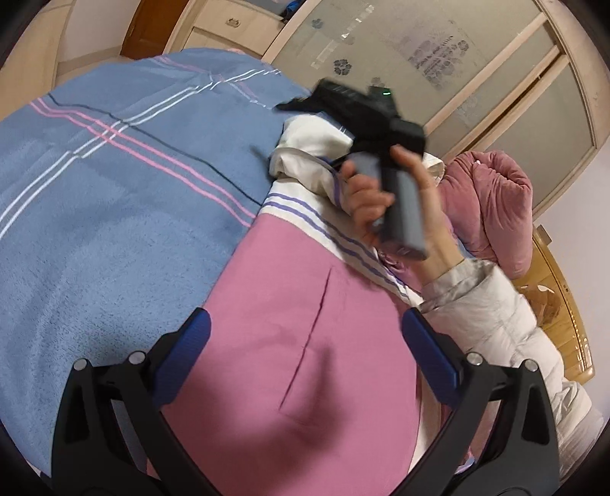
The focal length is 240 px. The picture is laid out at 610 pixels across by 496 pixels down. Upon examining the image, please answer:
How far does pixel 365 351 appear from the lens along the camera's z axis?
18.5cm

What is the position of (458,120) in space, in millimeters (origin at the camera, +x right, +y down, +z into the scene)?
(778, -628, 882)

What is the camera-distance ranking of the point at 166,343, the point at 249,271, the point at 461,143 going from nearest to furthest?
1. the point at 166,343
2. the point at 249,271
3. the point at 461,143

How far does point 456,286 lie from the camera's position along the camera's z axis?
0.670 feet

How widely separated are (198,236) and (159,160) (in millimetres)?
94

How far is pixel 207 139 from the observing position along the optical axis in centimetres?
24.6

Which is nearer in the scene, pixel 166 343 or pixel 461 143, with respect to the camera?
pixel 166 343

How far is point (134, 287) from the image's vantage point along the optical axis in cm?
11.9

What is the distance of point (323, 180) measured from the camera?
10.10 inches

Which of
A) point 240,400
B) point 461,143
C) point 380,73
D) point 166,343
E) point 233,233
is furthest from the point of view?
point 461,143

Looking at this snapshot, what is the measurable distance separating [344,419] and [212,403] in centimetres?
9.7

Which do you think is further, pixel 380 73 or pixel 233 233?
pixel 380 73

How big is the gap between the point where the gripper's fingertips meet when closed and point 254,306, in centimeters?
3.7

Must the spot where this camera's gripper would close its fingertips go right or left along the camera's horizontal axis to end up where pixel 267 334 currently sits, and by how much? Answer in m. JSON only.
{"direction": "left", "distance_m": 0.024}

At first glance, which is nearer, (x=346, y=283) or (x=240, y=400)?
(x=240, y=400)

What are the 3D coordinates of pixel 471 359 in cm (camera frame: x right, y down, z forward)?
(6.1, 4.2, 6.2)

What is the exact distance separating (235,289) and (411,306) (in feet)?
0.789

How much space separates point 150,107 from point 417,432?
48.8 cm

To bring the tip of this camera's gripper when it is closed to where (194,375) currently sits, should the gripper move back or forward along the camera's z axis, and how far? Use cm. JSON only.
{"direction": "back", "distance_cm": 2.3}

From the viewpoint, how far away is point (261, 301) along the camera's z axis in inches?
6.01

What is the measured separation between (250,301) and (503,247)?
1.074 meters

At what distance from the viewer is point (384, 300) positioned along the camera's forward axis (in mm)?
246

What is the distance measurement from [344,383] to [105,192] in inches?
9.38

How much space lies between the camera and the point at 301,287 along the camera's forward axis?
18.1 centimetres

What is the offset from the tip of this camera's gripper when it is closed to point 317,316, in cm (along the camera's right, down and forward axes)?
(1.0, 2.1, 4.7)

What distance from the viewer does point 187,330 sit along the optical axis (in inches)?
3.29

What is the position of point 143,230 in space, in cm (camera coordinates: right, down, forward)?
(-11.6, -1.0, 14.1)
